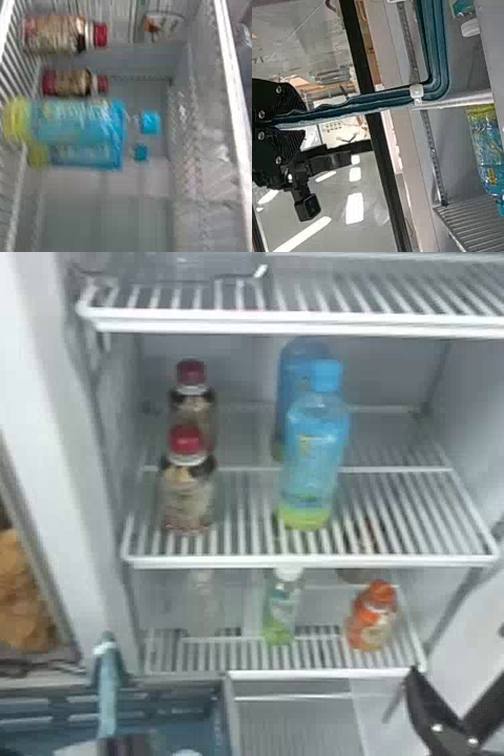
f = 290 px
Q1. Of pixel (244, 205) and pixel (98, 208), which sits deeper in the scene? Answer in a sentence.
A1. Pixel (98, 208) is the more distant one.

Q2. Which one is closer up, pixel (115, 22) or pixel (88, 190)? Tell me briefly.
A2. Looks like pixel (115, 22).

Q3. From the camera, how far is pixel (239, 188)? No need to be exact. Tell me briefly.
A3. Close to 31 cm.

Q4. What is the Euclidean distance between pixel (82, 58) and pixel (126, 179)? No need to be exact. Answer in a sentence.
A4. I get 28 cm.

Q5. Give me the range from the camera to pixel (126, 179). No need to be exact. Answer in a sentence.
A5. The camera is 63 cm from pixel (126, 179).

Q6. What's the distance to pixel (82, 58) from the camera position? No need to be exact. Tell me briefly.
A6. Around 63 cm.

